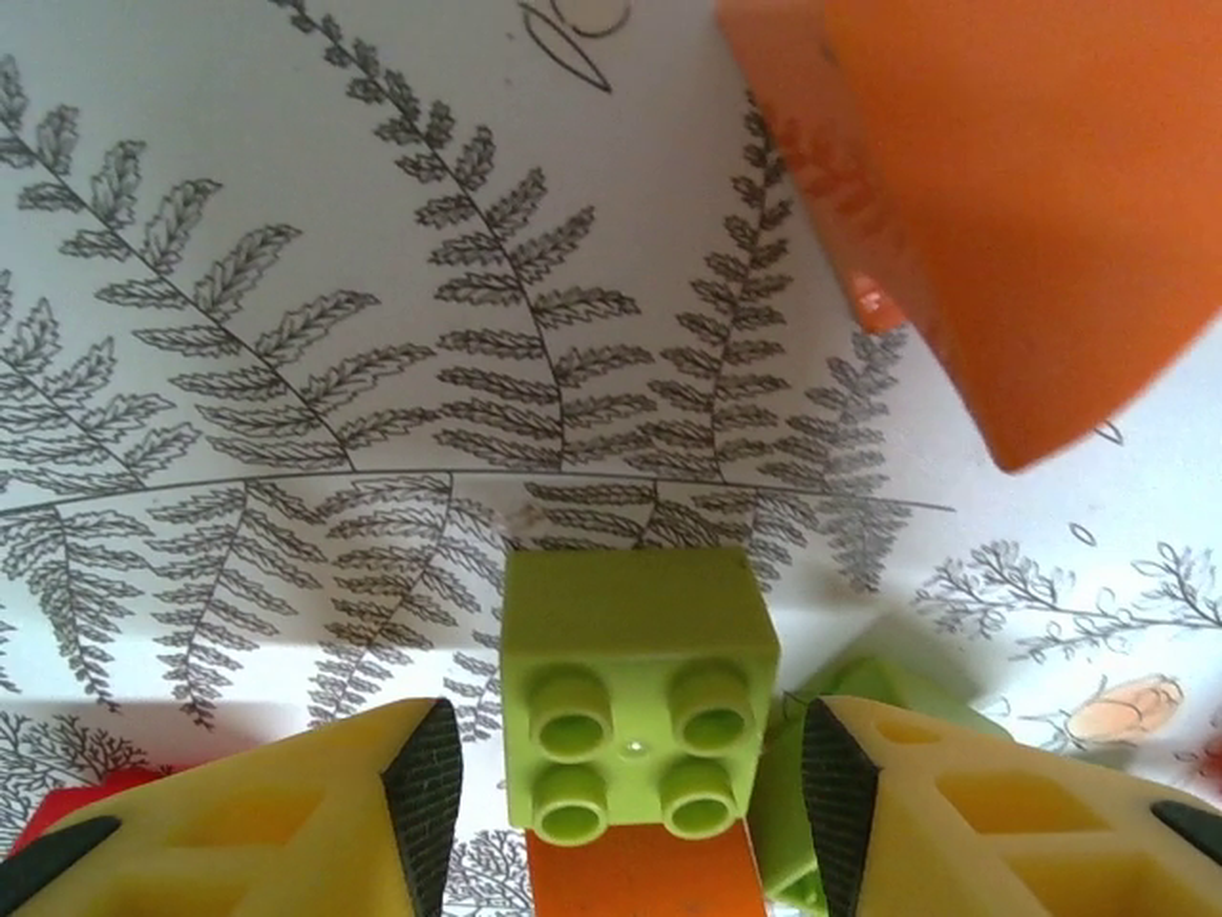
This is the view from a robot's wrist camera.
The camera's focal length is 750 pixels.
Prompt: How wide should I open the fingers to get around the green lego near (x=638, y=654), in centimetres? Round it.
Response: 3 cm.

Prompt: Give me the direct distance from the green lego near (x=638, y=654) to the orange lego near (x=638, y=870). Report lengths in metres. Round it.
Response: 0.04 m.

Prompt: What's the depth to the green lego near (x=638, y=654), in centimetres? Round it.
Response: 8 cm.

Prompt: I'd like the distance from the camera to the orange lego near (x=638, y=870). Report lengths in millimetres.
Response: 104 mm.

